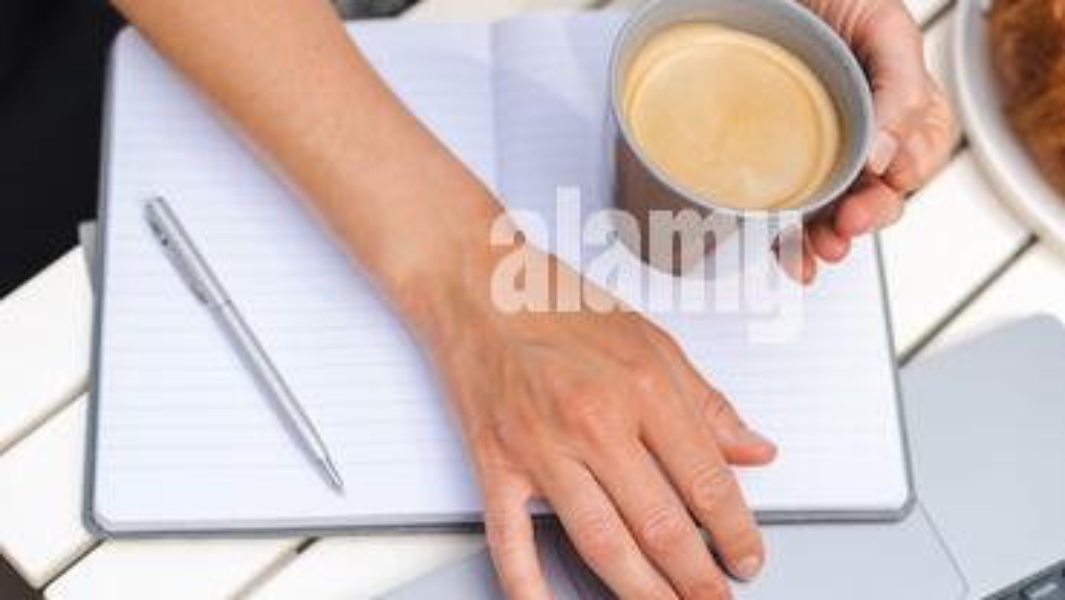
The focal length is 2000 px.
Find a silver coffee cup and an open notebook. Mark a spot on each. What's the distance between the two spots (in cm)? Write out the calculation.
Silver coffee cup: pixel (673, 203), depth ≈ 65.6 cm
Open notebook: pixel (359, 344), depth ≈ 71.0 cm
Gap across the image ≈ 12.1 cm
Depth gap = 71.0 - 65.6 = 5.4 cm
Total distance = √(gap across the image² + depth gap²) = √(12.1² + 5.4²) = 13.3 cm
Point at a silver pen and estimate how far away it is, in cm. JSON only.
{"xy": [238, 333], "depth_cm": 70.0}
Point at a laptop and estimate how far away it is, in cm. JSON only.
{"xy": [893, 595], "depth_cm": 70.6}
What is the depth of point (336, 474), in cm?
68.6
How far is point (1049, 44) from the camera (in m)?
0.774
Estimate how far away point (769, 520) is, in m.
0.707
